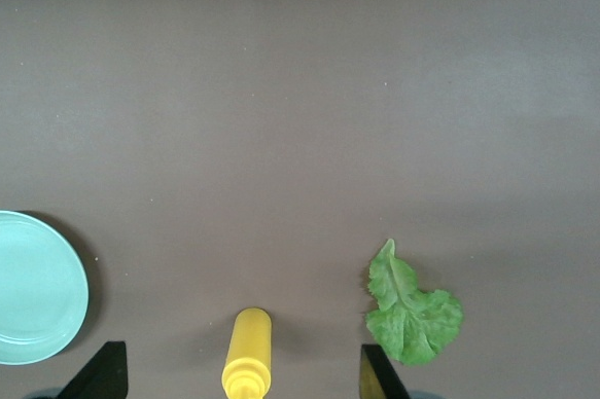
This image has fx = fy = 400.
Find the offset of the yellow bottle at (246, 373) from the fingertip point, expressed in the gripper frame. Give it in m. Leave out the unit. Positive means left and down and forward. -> (0.012, 0.118, 0.194)
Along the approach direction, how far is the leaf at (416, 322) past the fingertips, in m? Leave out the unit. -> 0.332
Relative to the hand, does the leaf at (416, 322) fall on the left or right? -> right
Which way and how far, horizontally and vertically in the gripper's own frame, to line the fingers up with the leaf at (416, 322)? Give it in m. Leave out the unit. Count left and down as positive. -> (-0.198, 0.126)
